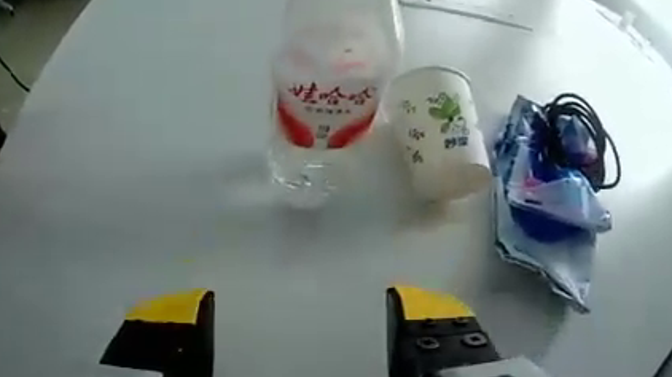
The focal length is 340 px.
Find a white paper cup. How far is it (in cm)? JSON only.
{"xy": [427, 107], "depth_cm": 21.0}
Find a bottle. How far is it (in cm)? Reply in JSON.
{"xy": [339, 53], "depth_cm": 12.3}
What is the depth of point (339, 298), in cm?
17.4
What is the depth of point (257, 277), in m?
0.177
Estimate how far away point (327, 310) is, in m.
0.169
